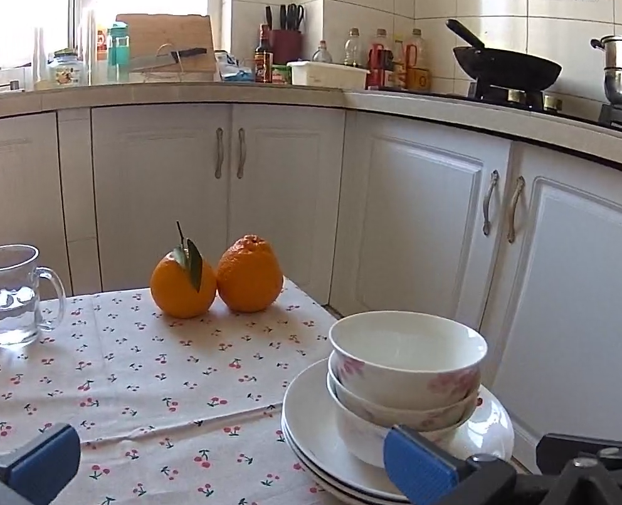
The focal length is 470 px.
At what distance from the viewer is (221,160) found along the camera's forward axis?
127.2cm

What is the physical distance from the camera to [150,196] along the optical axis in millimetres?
1201

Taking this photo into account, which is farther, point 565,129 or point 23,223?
point 23,223

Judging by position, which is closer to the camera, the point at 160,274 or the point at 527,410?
the point at 160,274

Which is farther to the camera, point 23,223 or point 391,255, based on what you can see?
point 391,255

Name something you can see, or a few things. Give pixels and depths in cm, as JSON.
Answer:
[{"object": "cherry-print tablecloth", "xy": [125, 386], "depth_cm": 39.1}]

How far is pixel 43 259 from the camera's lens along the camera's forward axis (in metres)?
1.10

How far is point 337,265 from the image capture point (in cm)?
156.2

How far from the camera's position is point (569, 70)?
1193mm

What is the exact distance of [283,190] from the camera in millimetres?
1396

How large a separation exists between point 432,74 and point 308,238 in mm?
841

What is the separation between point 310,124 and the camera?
4.493 feet

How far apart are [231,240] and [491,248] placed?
74.0 centimetres

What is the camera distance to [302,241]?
1493mm

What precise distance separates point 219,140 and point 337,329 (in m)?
1.04

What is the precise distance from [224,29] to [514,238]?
1.32 m

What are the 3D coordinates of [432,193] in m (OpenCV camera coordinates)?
(0.306, -0.150, 1.137)

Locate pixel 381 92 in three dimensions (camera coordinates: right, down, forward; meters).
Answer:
(0.197, -0.429, 1.194)
